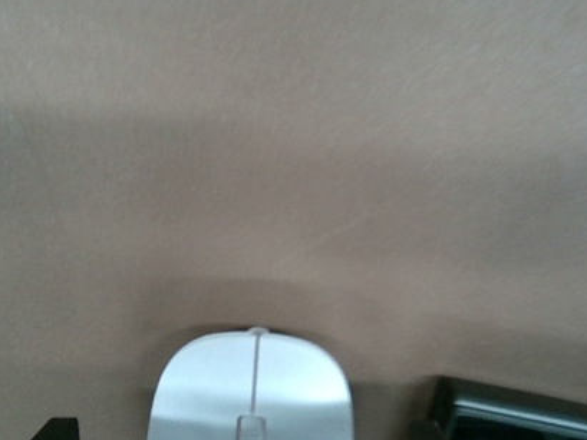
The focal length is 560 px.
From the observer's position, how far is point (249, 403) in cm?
14.3

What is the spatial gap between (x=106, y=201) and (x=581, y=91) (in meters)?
0.13

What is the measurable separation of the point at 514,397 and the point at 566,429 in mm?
15

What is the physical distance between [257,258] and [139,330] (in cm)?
4.0

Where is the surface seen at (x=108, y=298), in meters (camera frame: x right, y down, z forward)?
(-0.053, 0.023, 0.157)

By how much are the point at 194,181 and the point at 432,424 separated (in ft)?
0.30

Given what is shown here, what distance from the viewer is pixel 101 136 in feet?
0.49

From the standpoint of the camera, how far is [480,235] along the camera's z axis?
15.5 cm

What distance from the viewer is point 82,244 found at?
0.15 meters

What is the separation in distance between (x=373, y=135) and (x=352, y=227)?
25mm

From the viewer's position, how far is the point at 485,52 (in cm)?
14.7

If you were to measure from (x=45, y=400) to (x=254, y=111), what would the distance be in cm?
10.6

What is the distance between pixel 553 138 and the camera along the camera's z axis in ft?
0.49

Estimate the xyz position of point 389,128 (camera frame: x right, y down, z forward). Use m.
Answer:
(0.025, -0.024, 0.150)

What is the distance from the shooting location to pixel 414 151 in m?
0.15

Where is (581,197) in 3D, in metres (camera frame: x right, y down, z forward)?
(0.079, -0.006, 0.154)

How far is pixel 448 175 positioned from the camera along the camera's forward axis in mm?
152

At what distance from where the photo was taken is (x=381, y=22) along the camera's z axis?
145mm
